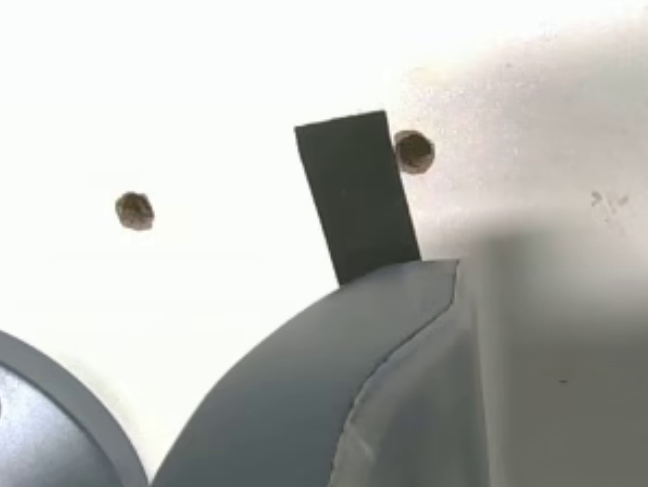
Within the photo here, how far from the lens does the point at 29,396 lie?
21.1cm

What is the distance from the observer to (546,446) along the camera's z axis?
200 mm

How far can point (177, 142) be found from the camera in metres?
0.19

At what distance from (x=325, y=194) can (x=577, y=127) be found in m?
0.06

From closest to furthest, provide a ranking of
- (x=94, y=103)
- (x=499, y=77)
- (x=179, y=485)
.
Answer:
(x=179, y=485) < (x=499, y=77) < (x=94, y=103)

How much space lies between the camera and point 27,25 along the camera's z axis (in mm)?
193

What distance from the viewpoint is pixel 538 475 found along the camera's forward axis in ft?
0.67

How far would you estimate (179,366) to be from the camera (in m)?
0.21

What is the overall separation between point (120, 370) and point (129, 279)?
0.98 inches

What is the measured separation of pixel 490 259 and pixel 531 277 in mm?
10

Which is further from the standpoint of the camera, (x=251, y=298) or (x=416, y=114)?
(x=251, y=298)

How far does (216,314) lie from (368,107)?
0.201 ft

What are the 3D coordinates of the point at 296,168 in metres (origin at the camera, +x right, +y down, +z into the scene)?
(-0.005, -0.016, 0.190)

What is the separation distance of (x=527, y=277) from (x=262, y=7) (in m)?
0.08

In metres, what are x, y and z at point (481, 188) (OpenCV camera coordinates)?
(0.034, -0.012, 0.183)

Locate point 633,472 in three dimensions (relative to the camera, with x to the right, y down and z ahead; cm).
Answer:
(7.6, 5.6, 19.7)

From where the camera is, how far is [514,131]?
178mm

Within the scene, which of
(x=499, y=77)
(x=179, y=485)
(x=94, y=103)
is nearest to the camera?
(x=179, y=485)

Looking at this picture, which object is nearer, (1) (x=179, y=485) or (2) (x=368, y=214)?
(1) (x=179, y=485)

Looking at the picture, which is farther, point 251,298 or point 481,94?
point 251,298

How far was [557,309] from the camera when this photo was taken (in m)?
0.19

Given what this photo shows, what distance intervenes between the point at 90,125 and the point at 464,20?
0.08 meters

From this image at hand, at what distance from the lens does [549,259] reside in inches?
7.27
